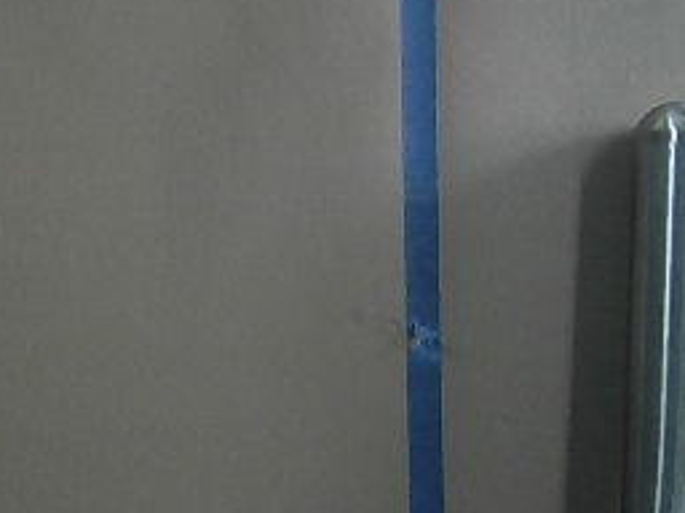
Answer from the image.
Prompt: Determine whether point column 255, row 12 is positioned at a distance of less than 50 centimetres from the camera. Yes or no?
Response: Yes

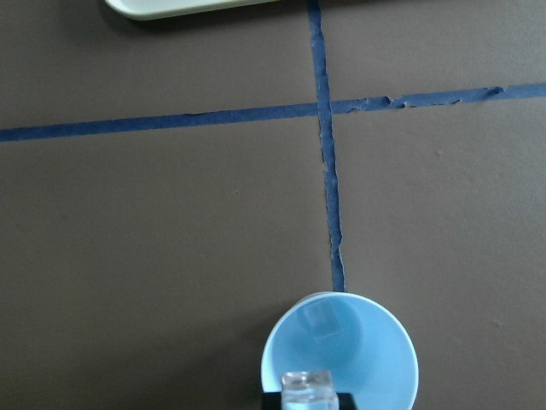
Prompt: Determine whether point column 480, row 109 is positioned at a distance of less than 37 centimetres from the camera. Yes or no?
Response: Yes

